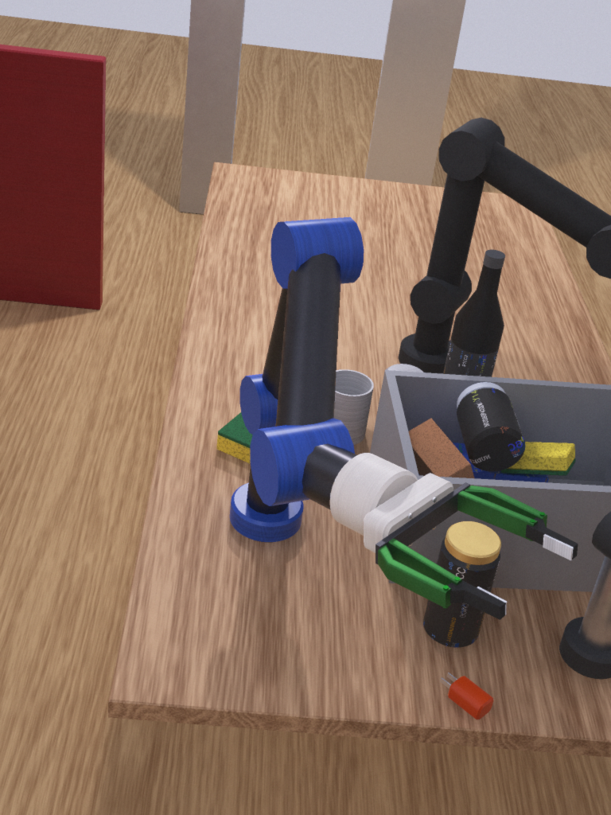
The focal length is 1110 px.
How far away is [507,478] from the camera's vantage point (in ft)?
5.127

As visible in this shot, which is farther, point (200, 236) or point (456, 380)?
point (200, 236)

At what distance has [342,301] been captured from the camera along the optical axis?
2.108 meters

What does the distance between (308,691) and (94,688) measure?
87.9 cm

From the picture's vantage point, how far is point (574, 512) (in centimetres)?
141.4

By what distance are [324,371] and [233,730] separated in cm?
108.0

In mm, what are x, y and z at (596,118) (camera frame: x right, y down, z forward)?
(1390, -1383, 5287)

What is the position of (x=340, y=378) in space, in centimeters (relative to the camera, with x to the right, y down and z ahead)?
(5.5, -4.5, 172.7)

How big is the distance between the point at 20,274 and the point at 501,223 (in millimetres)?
1413

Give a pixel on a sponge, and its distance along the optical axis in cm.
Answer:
(545, 459), 150.7 cm

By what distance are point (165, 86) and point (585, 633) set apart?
4.100 m

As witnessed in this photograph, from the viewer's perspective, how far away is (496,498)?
1.025 m

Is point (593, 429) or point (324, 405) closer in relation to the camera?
point (324, 405)

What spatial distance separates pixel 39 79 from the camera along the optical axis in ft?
9.332

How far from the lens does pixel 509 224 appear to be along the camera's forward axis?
2.512 metres

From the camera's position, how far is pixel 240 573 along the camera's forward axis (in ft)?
4.741

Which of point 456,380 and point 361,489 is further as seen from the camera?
point 456,380

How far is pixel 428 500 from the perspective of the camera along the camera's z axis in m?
1.007
